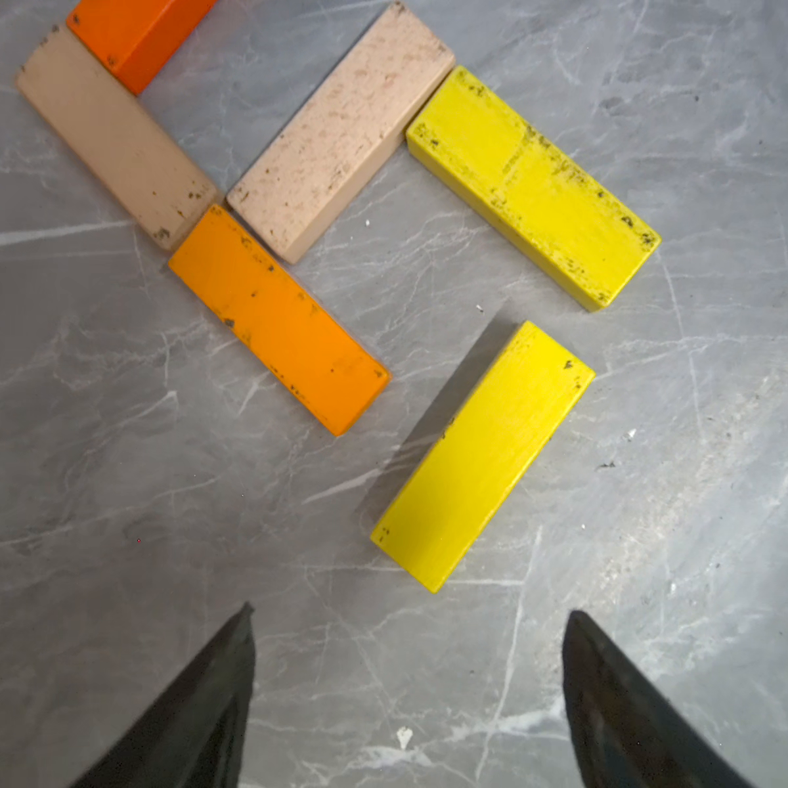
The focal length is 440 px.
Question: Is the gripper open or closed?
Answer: The gripper is open.

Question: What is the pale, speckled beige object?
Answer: A wooden block

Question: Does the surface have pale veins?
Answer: Yes, it does.

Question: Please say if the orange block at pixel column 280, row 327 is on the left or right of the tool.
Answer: left

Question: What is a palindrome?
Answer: It is a word or phrase that reads the same forwards and backwards.

